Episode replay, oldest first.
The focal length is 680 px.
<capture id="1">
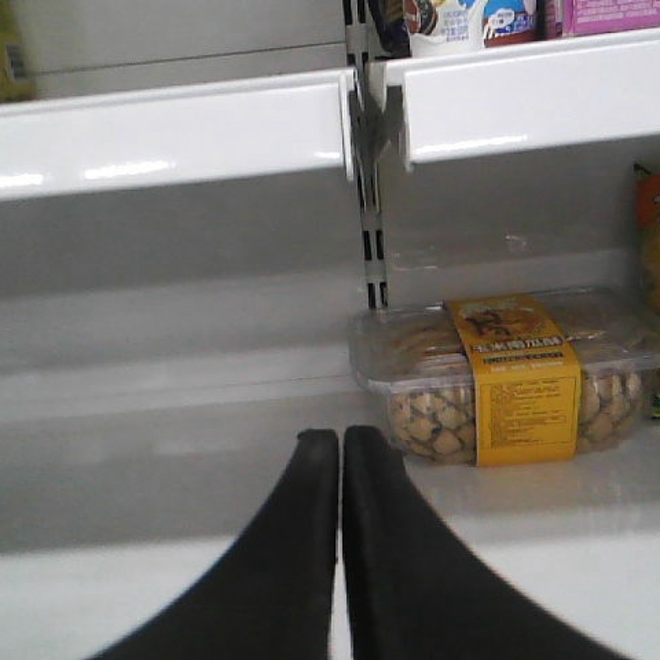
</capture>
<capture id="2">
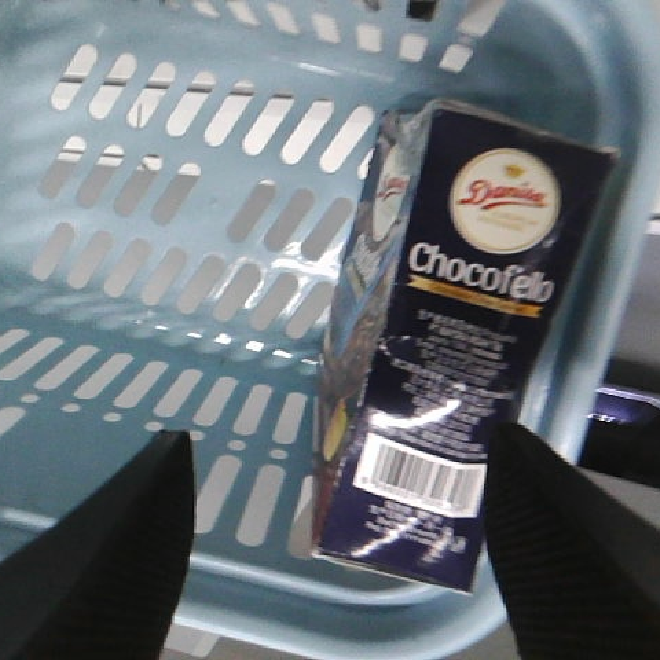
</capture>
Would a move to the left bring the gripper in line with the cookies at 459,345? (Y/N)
N

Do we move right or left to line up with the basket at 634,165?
right

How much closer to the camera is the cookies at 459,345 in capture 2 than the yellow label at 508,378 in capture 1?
29.7 centimeters

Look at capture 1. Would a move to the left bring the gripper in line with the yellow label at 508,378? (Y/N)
N

